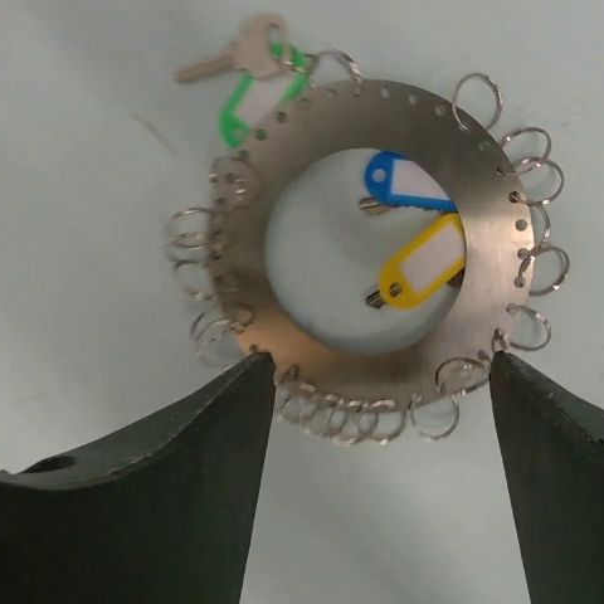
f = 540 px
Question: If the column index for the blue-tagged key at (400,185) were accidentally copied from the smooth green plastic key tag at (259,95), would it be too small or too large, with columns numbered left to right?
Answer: too small

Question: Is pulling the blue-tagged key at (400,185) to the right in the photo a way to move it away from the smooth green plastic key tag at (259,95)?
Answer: yes

